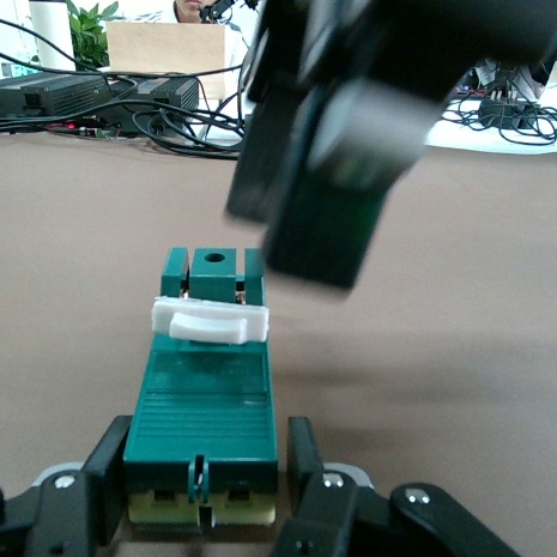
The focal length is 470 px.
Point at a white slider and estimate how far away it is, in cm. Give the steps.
Pixel: (200, 320)
Endpoints: (153, 315), (267, 327)
Span in the image = √((267 − 153)² + (327 − 315)²) = 115 px
Actual span ≈ 3.8 cm
Distance = focal length × actual span / span in the image = 470 × 3.8 / 115 = 15.5 cm
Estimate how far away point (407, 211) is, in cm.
39.5
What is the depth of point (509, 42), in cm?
8.8
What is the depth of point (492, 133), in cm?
72.9
